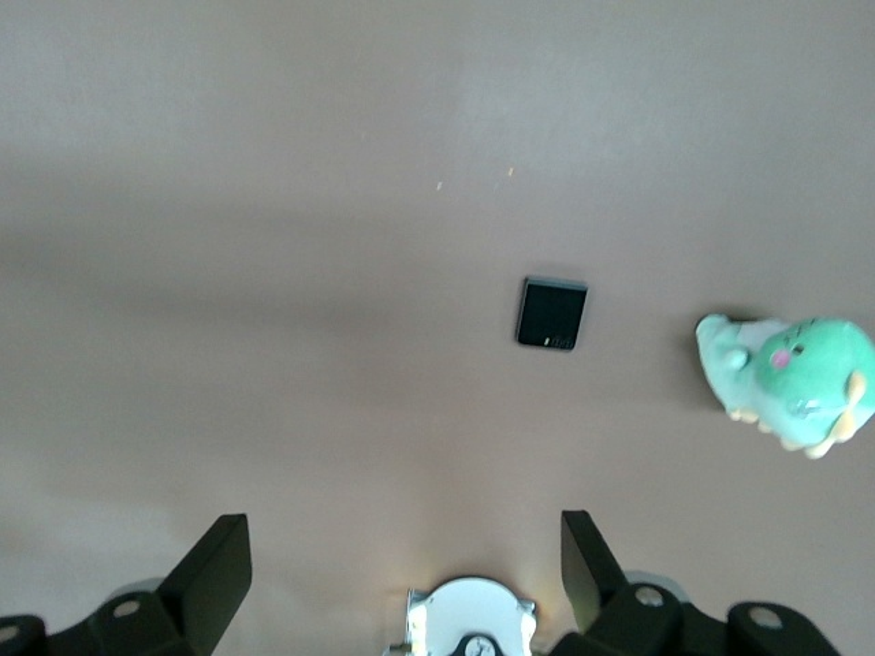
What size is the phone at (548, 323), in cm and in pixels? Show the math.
Real size ≈ 8.4 cm
Opposite edges: (545, 347), (556, 280)
Apparent size = √((556 − 545)² + (347 − 280)²) = 68 px
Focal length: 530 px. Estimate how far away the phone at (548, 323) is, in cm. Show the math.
Distance from the camera = focal length × real size ÷ apparent size = 530 × 8.4 ÷ 68 = 65.5 cm
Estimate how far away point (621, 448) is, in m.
0.70
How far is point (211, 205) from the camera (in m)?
0.61
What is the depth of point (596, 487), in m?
0.72
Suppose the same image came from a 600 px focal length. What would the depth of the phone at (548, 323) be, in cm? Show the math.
Distance from the camera = focal length × real size ÷ apparent size = 600 × 8.4 ÷ 68 = 74.1 cm
